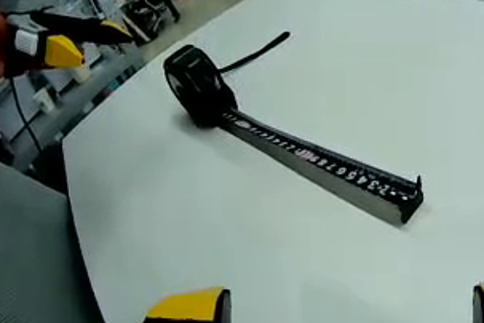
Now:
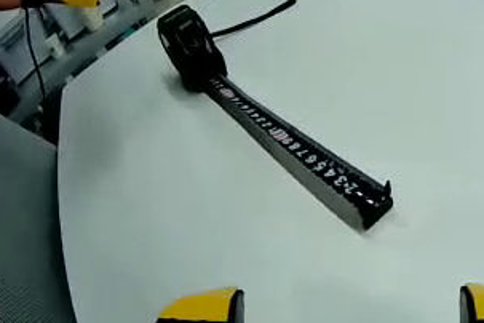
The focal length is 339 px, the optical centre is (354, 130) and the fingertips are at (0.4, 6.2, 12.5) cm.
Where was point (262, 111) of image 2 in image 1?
[282, 136]
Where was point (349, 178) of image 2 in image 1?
[380, 181]
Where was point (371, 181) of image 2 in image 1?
[401, 180]
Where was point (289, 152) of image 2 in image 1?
[319, 168]
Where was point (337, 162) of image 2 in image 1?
[367, 169]
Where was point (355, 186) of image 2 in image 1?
[387, 187]
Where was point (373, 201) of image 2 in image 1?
[407, 197]
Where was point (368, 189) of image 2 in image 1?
[400, 187]
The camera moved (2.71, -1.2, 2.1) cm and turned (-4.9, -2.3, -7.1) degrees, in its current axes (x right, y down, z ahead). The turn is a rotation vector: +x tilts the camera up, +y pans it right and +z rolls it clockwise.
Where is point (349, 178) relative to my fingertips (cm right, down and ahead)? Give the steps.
Same point in image 1: (380, 181)
Lens distortion: small
Corrected for the turn = (380, 181) rotated by (4.9, 2.3, 7.1) degrees = (389, 155)
Shift in x = 389 − 349 = 40 px
Pixels from centre = 389 − 354 = 35 px
Depth = (focal length × move right − pixels from centre × move ahead) ÷ shift = (339 × 2.71 − 35 × 2.1) ÷ 40 = (918.69 − 73.5) ÷ 40 = 845.19 ÷ 40 = 21.1 cm
Right of the camera = (x − centre x) × depth ÷ focal length = (349 − 354) × 21.1 ÷ 339 = -0.3 cm
Down from the camera = (y − centre y) × depth ÷ focal length = (178 − 130) × 21.1 ÷ 339 = 3.0 cm
Offset = (right, down, depth) − fingertips = (-0.3, 3.0, 21.1) − (0.4, 6.2, 12.5) = (-0.7, -3.2, 8.6) cm
Between the fingers? no
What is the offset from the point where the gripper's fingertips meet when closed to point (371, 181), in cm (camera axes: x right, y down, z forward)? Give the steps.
Same point in image 1: (401, 180)
Lens distortion: small
Corrected for the turn = (401, 180) rotated by (4.9, 2.3, 7.1) degrees = (410, 157)
Shift in x = 410 − 371 = 39 px
Pixels from centre = 410 − 354 = 56 px
Depth = (focal length × move right − pixels from centre × move ahead) ÷ shift = (339 × 2.71 − 56 × 2.1) ÷ 39 = (918.69 − 117.6) ÷ 39 = 801.09 ÷ 39 = 20.5 cm
Right of the camera = (x − centre x) × depth ÷ focal length = (371 − 354) × 20.5 ÷ 339 = 1.0 cm
Down from the camera = (y − centre y) × depth ÷ focal length = (181 − 130) × 20.5 ÷ 339 = 3.1 cm
Offset = (right, down, depth) − fingertips = (1.0, 3.1, 20.5) − (0.4, 6.2, 12.5) = (0.6, -3.1, 8.0) cm
Between the fingers? no
